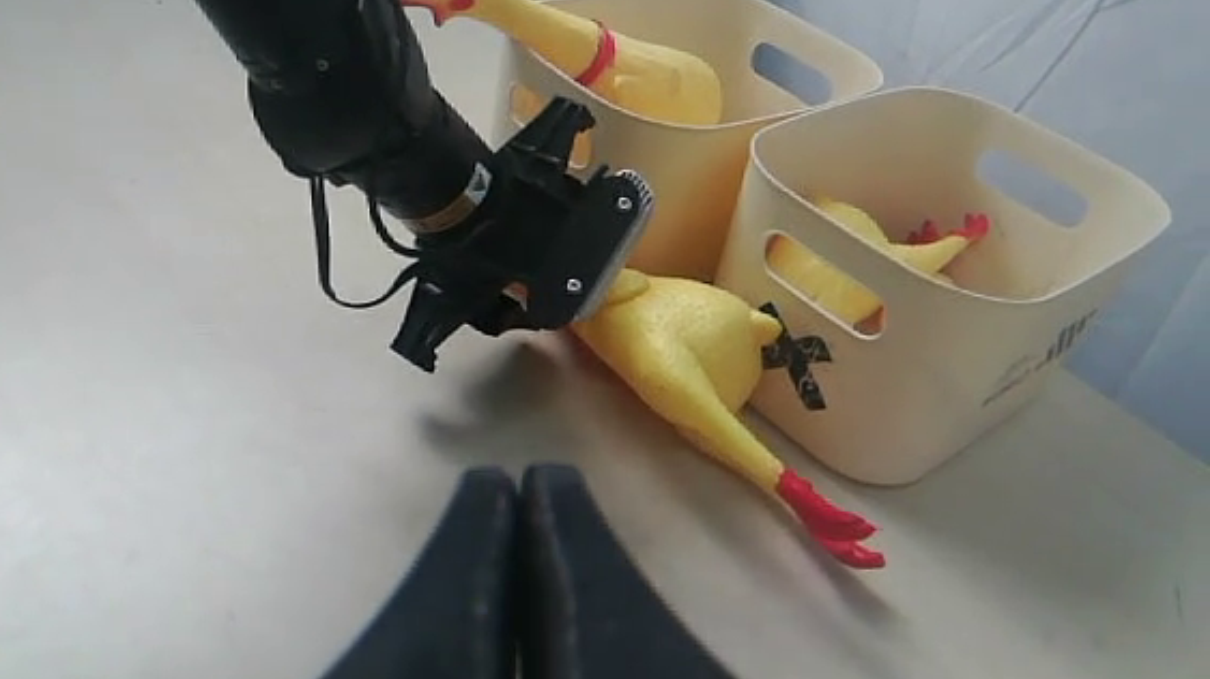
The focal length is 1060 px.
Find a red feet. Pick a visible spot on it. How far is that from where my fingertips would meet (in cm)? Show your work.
Where the fingertips would meet: pixel (532, 556), depth ~ 12.0 cm
Red feet: pixel (834, 529), depth ~ 49.7 cm
Forward = object depth - fingertip depth = 49.7 - 12.0 = 37.7 cm
Right of the fingertips ~ 14.6 cm
Down from the fingertips ~ 9.3 cm
Distance = sqrt(forward**2 + right**2 + down**2) = sqrt(37.7**2 + 14.6**2 + 9.3**2) = 41.5 cm
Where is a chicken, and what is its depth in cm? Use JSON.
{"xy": [682, 342], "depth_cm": 54.5}
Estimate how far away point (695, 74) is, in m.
0.645
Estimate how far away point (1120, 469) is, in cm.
63.9
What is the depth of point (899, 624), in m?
0.511
